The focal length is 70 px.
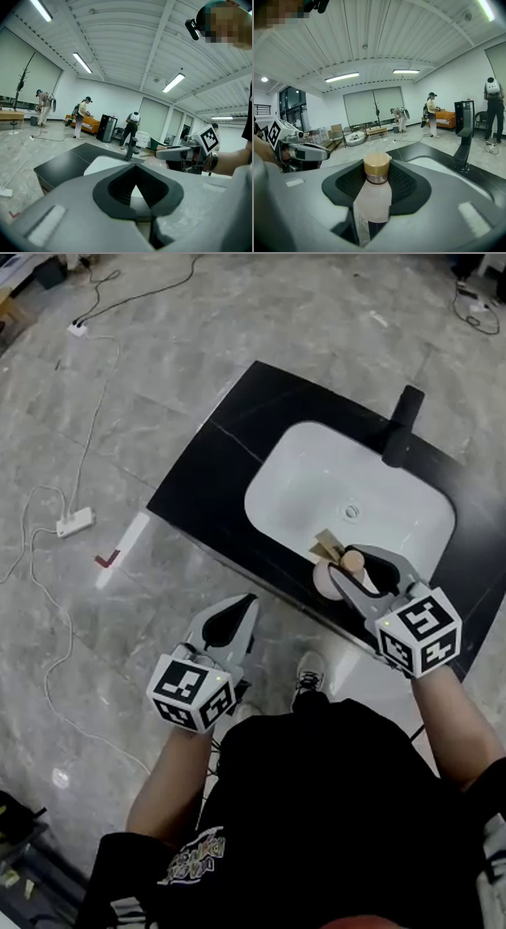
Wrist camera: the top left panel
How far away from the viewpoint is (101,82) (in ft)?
11.643

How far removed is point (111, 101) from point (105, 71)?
1.417 meters

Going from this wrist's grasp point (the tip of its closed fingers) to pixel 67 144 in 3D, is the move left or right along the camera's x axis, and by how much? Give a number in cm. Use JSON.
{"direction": "left", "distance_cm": 157.2}

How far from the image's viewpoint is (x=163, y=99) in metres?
3.169

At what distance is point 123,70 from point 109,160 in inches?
118.90

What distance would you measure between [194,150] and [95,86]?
4.446 m

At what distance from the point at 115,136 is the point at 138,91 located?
99.57 inches

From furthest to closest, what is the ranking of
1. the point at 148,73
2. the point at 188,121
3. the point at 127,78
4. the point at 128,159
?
1. the point at 188,121
2. the point at 127,78
3. the point at 148,73
4. the point at 128,159

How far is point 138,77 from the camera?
101.46 inches

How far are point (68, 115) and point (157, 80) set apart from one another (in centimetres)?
390.3

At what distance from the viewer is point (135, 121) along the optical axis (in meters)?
2.747

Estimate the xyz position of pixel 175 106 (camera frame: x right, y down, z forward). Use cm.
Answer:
(262.2, -106.2, 340.0)

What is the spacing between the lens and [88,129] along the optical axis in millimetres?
3011

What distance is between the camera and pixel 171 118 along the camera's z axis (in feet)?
11.578

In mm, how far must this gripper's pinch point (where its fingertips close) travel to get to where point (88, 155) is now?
452

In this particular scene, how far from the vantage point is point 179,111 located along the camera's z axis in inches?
136.24

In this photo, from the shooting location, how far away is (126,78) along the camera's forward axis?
9.574ft

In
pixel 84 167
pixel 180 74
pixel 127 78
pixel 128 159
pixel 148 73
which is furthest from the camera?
pixel 127 78

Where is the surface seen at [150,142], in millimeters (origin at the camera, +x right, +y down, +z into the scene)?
(1129, 738, 3226)

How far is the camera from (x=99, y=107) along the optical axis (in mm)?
3601

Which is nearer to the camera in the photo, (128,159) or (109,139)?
(128,159)

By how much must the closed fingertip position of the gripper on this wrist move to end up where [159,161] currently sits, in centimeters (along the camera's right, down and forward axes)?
(7.3, 4.7, 7.6)

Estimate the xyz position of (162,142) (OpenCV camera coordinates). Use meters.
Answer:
(1.892, 0.890, 3.517)

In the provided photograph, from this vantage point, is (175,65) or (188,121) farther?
(188,121)

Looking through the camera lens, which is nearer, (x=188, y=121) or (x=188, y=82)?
(x=188, y=82)

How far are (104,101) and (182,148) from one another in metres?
3.857

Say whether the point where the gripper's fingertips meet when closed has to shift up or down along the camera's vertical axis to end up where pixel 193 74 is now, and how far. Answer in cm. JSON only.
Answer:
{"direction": "up", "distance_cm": 146.0}
